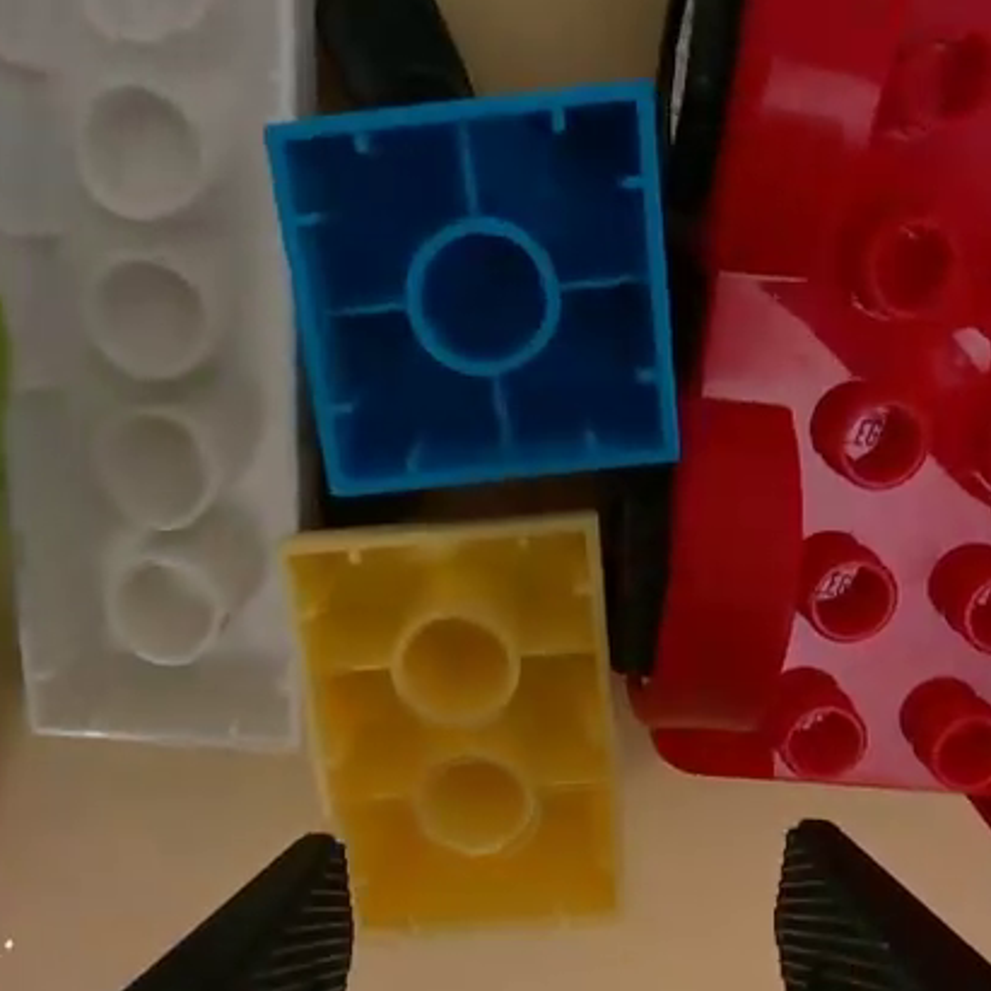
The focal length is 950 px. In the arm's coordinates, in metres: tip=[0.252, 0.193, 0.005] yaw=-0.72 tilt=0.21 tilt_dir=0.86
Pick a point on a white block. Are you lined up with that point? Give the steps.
White block: at (85, 673)
Going straight down, the gripper lands at: (567, 841)
Gap right in the picture ≈ -0.057 m
Gap up in the picture ≈ 0.015 m
Picture right, in the arm's axes = (cos(yaw), sin(yaw)) = (cos(-0.72), sin(-0.72)) = (0.752, -0.659)
Picture up, in the arm's axes = (-sin(yaw), cos(yaw)) = (0.659, 0.752)
Move = gap right × picture right + gap up × picture up = -0.057 × (0.752, -0.659) + 0.015 × (0.659, 0.752) = (-0.033, 0.049) m
Goal = tip + move = (0.252, 0.193) + (-0.033, 0.049) = (0.219, 0.242) m
Length of the move = √((-0.033)² + 0.049²) = 0.059 m
Lined up (within 0.02 m)? 0.059 ≥ 0.02, so no
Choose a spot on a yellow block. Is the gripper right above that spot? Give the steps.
Yellow block: at (476, 729)
Going straight down, the gripper lands at: (567, 841)
Gap right in the picture ≈ -0.010 m
Gap up in the picture ≈ 0.013 m
Picture right, in the arm's axes = (cos(yaw), sin(yaw)) = (cos(-0.72), sin(-0.72)) = (0.752, -0.659)
Picture up, in the arm's axes = (-sin(yaw), cos(yaw)) = (0.659, 0.752)
Move = gap right × picture right + gap up × picture up = -0.010 × (0.752, -0.659) + 0.013 × (0.659, 0.752) = (0.001, 0.016) m
Goal = tip + move = (0.252, 0.193) + (0.001, 0.016) = (0.253, 0.209) m
Length of the move = √(0.001² + 0.016²) = 0.016 m
Lined up (within 0.02 m)? 0.016 < 0.02, so yes
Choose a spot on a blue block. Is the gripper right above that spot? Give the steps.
Blue block: at (604, 423)
Going straight down, the gripper lands at: (567, 841)
Gap right in the picture ≈ 0.003 m
Gap up in the picture ≈ 0.045 m
Picture right, in the arm's axes = (cos(yaw), sin(yaw)) = (cos(-0.72), sin(-0.72)) = (0.752, -0.659)
Picture up, in the arm's axes = (-sin(yaw), cos(yaw)) = (0.659, 0.752)
Move = gap right × picture right + gap up × picture up = 0.003 × (0.752, -0.659) + 0.045 × (0.659, 0.752) = (0.032, 0.032) m
Goal = tip + move = (0.252, 0.193) + (0.032, 0.032) = (0.284, 0.225) m
Length of the move = √(0.032² + 0.032²) = 0.045 m
Lined up (within 0.02 m)? 0.045 ≥ 0.02, so no
